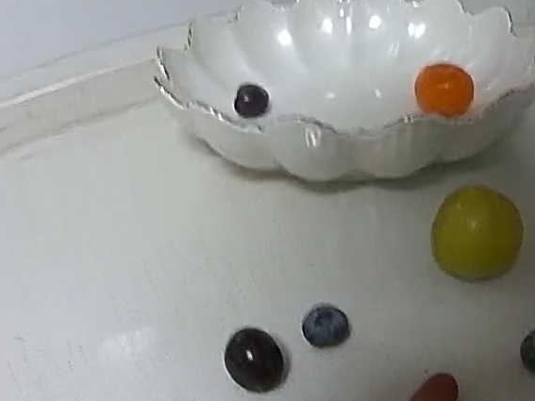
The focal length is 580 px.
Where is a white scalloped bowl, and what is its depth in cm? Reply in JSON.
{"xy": [335, 64], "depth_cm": 49.9}
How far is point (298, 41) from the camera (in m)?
0.496
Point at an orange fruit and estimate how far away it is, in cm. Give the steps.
Pixel: (445, 90)
Opposite edges: (414, 90), (474, 90)
Span in pixels = 474 − 414 = 60 px
True span ≈ 4.4 cm
Depth = focal length × true span / span in pixels = 580 × 4.4 / 60 = 42.5 cm
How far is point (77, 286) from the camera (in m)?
0.317
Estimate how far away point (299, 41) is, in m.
0.496
